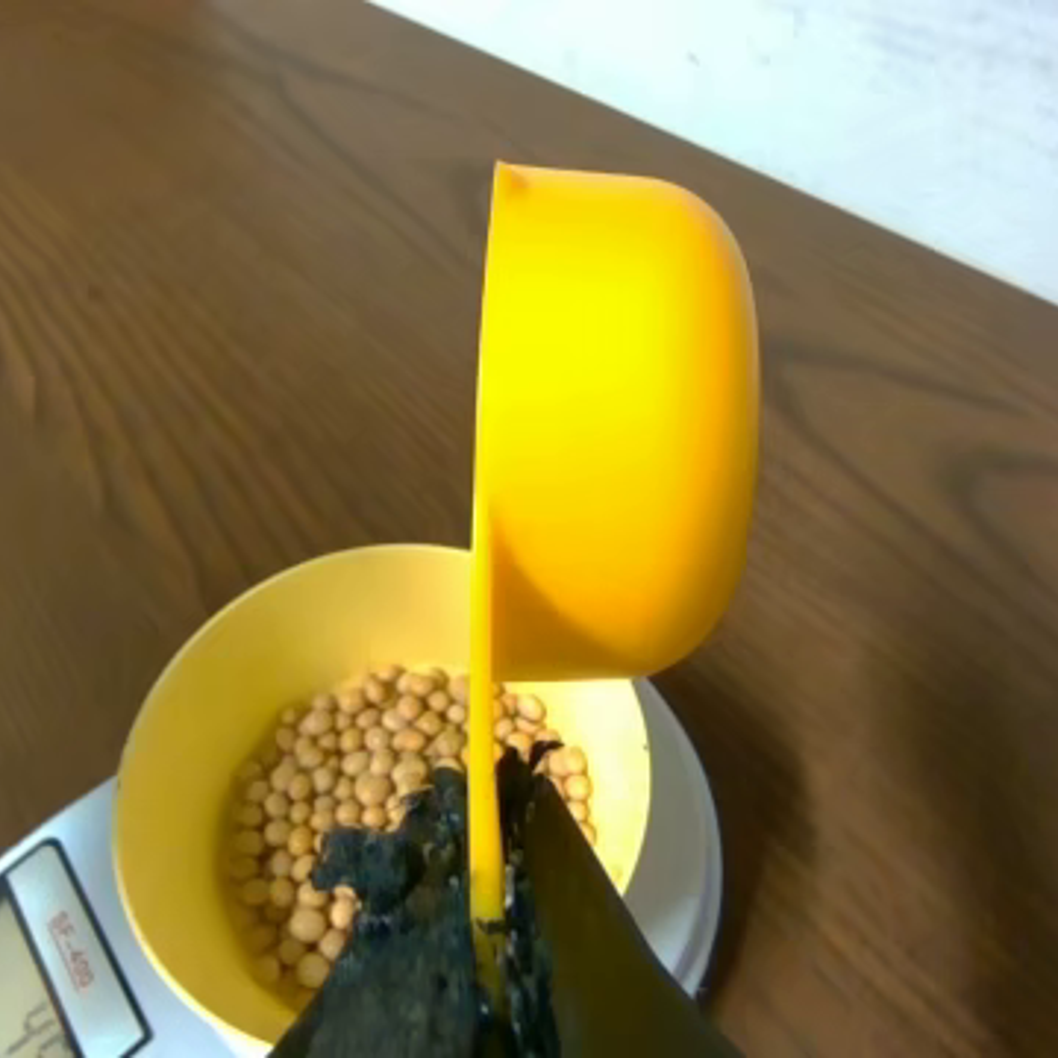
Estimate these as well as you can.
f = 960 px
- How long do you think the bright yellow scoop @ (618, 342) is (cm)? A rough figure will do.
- roughly 6 cm
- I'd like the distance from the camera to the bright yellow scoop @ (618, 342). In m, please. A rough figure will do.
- roughly 0.10 m
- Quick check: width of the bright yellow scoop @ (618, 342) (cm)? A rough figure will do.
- roughly 3 cm
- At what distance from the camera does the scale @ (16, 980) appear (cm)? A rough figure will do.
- roughly 25 cm
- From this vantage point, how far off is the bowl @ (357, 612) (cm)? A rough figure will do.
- roughly 26 cm
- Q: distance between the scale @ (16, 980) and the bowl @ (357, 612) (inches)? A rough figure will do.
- roughly 5 in
